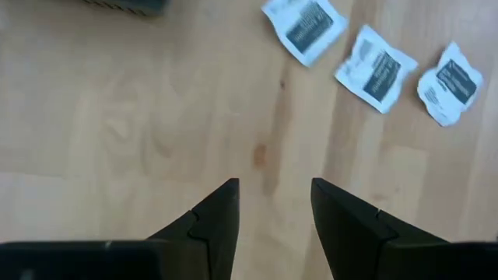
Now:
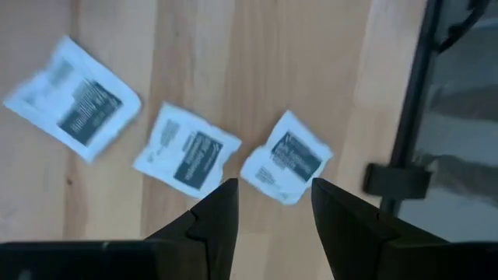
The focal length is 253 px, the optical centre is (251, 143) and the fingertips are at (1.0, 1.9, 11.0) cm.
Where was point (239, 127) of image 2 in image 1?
[413, 52]
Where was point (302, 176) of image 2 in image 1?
[460, 99]
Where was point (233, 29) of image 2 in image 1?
out of view
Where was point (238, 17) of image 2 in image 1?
out of view
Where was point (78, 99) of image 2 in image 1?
[303, 16]
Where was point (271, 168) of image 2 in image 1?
[436, 89]
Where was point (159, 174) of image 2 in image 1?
[351, 85]
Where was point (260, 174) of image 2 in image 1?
[428, 93]
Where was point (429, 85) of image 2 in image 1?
out of view
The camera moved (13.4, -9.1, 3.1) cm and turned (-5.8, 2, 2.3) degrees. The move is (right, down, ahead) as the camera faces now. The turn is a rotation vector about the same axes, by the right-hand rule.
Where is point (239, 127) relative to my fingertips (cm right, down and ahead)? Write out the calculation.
Same point in image 1: (413, 52)
Lens distortion: small
With the camera's turn undone = (413, 52) rotated by (5.8, -2, -2.3) degrees = (403, 18)
Shift in x = 403 - 239 = 164 px
Pixels from centre = 403 - 251 = 152 px
Depth = (focal length * move right - pixels from centre * move ahead) / shift = (253 * 13.4 - 152 * 3.1) / 164 = (3390.2 - 471.2) / 164 = 2919 / 164 = 17.8 cm
Right of the camera = (x - centre x) * depth / focal length = (239 - 251) * 17.8 / 253 = -0.8 cm
Down from the camera = (y - centre y) * depth / focal length = (127 - 143) * 17.8 / 253 = -1.1 cm
Offset = (right, down, depth) - fingertips = (-0.8, -1.1, 17.8) - (1.0, 1.9, 11.0) = (-1.8, -3.0, 6.8) cm
Between the fingers? no
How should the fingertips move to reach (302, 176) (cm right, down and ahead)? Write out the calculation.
Same point in image 1: (460, 99)
Lens distortion: small
With the camera's turn undone = (460, 99) rotated by (5.8, -2, -2.3) degrees = (448, 65)
Shift in x = 448 - 302 = 146 px
Pixels from centre = 448 - 251 = 197 px
Depth = (focal length * move right - pixels from centre * move ahead) / shift = (253 * 13.4 - 197 * 3.1) / 146 = (3390.2 - 610.7) / 146 = 2779.5 / 146 = 19.0 cm
Right of the camera = (x - centre x) * depth / focal length = (302 - 251) * 19.0 / 253 = 3.8 cm
Down from the camera = (y - centre y) * depth / focal length = (176 - 143) * 19.0 / 253 = 2.5 cm
Offset = (right, down, depth) - fingertips = (3.8, 2.5, 19.0) - (1.0, 1.9, 11.0) = (2.8, 0.6, 8.0) cm
Between the fingers? no
